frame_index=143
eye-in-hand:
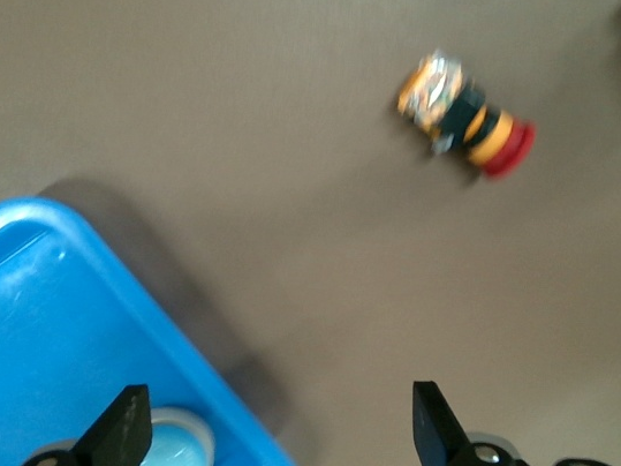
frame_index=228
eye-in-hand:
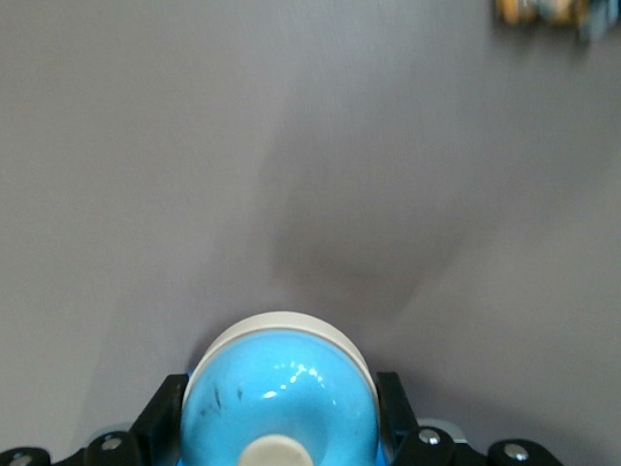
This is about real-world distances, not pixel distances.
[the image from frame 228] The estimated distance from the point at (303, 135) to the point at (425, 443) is six inches.
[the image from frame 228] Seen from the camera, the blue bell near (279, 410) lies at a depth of four inches.
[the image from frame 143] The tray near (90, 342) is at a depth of eleven inches.
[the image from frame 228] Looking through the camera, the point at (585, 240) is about eight inches away.
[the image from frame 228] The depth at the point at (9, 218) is nine inches.
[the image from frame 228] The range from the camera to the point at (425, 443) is four inches.
